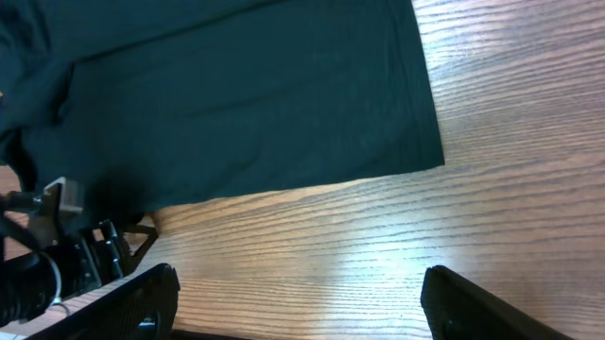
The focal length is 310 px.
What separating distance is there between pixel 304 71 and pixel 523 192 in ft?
0.726

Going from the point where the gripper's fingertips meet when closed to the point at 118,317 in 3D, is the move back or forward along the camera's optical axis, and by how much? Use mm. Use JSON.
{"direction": "back", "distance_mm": 29}

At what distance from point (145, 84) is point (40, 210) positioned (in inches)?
6.98

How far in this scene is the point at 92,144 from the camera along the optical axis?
1.388ft

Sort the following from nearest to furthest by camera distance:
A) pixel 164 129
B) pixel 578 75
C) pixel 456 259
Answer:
pixel 578 75, pixel 456 259, pixel 164 129

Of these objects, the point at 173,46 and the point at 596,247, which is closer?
the point at 596,247

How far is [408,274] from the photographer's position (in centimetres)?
30.8

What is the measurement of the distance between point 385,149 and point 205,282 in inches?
11.52

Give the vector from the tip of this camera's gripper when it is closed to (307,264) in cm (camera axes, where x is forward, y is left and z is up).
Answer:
(25.1, -0.9, -7.4)

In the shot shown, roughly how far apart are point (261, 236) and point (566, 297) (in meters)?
0.294

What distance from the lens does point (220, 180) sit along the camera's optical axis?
35.7 centimetres

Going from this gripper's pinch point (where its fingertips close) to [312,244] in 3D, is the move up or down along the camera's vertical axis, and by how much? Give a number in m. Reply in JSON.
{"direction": "down", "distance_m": 0.048}

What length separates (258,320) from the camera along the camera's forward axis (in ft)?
1.277

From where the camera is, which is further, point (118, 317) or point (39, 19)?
point (39, 19)

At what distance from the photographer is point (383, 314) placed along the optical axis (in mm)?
327

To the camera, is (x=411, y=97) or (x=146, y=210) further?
(x=146, y=210)

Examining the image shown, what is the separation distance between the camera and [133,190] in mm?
411

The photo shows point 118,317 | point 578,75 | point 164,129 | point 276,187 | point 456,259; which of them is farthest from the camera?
point 164,129

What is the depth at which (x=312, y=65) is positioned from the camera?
0.296 m

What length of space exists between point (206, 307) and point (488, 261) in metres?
0.346

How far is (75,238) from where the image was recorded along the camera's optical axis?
320 millimetres

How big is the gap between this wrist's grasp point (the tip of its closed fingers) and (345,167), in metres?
0.217

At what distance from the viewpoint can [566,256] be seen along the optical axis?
25.6 cm

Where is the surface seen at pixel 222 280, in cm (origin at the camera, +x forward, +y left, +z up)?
(39.5, 10.0, -14.4)

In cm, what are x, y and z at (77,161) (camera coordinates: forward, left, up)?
(44.0, 32.1, 1.1)

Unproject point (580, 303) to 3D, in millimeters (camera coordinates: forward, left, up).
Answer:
(260, -240, -115)

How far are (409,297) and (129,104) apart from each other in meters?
0.397
